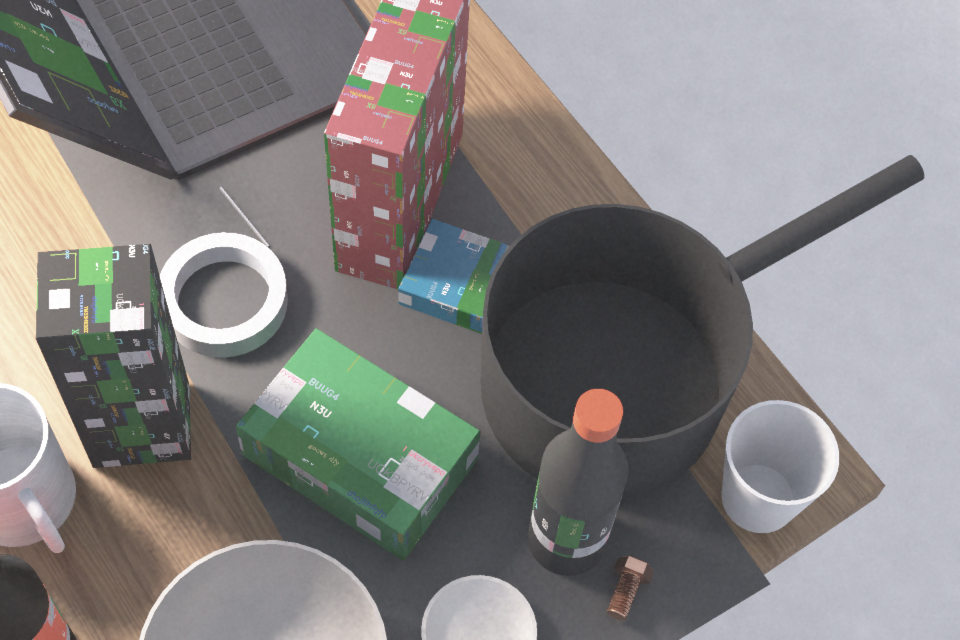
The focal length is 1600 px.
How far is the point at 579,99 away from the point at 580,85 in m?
0.027

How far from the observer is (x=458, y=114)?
1.334m

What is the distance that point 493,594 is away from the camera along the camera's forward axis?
3.884 ft

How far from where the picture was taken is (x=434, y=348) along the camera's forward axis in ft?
4.227

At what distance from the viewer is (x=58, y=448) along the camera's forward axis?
45.73 inches

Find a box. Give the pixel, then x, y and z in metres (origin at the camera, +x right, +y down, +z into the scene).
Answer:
[395, 135], at (-0.061, -0.132, 1.144)

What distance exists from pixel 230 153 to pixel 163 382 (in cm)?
30.9

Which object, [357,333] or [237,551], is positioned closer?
[237,551]

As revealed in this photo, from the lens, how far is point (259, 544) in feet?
3.736

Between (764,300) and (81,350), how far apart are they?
1.440 meters

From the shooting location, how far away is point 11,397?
1.152 metres

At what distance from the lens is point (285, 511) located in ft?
3.993

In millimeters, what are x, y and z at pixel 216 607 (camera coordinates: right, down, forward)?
(-191, 209, 1159)

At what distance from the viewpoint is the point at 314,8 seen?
143.2 cm

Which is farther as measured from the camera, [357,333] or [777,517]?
[357,333]

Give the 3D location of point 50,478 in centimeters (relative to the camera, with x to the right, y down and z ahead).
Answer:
(-30.9, 11.4, 114.6)

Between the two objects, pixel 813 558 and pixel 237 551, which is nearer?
pixel 237 551

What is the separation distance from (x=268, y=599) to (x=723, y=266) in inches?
16.52
